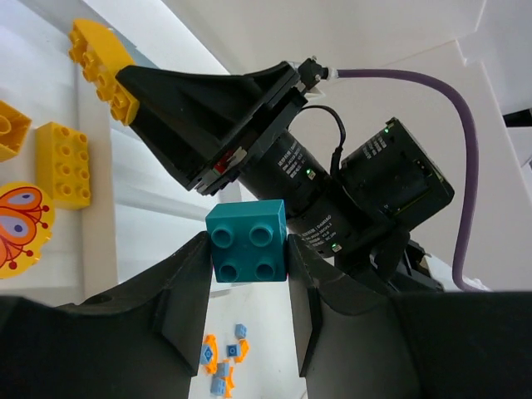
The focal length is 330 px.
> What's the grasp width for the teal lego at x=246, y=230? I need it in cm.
About 3.1 centimetres.
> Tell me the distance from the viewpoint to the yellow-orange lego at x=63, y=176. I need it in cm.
It's about 24.7 centimetres away.
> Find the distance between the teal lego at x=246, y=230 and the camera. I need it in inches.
Maybe 5.3 inches.
